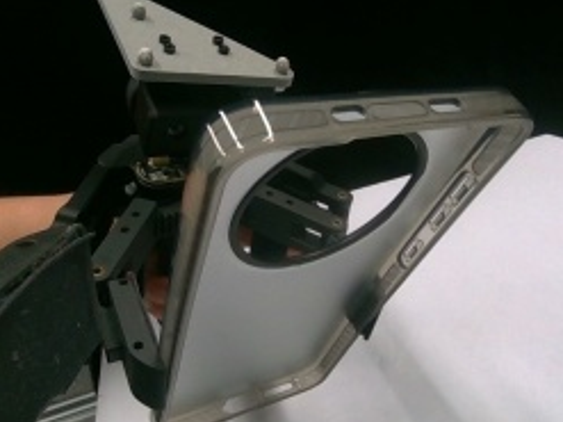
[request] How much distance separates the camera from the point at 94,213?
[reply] Approx. 20.2 cm.
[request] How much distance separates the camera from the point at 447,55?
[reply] Approx. 132.0 cm.
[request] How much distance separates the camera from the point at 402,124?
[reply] Approx. 9.5 cm.
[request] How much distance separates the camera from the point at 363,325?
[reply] Approx. 18.7 cm.
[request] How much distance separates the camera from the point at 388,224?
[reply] Approx. 14.3 cm.
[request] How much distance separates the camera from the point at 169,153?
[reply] Approx. 21.1 cm.
